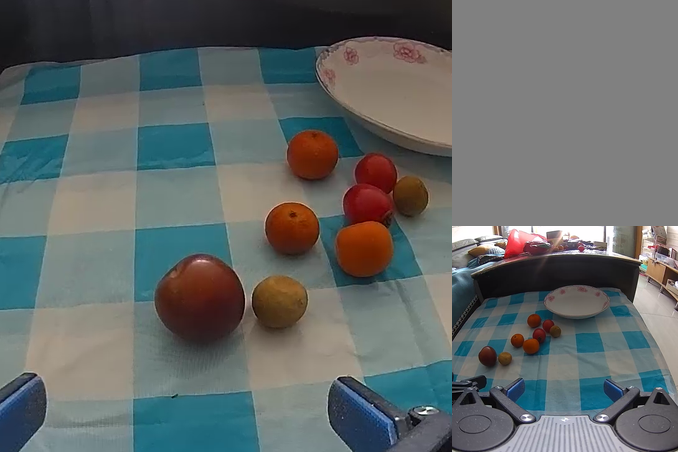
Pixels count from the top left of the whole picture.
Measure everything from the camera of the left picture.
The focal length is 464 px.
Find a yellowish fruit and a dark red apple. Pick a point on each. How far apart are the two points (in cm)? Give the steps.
Yellowish fruit: at (278, 300), depth ≈ 22.1 cm
Dark red apple: at (199, 297), depth ≈ 20.8 cm
Gap in the image plane ≈ 3.9 cm
Depth gap = 22.1 - 20.8 = 1.3 cm
Total distance = √(gap in the image plane² + depth gap²) = √(3.9² + 1.3²) = 4.1 cm
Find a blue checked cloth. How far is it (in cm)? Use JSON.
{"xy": [184, 438], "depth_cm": 19.7}
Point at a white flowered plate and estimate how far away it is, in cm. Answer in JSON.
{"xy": [421, 102], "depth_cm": 34.6}
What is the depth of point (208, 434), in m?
0.197
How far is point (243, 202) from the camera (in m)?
0.293
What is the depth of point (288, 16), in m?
0.385
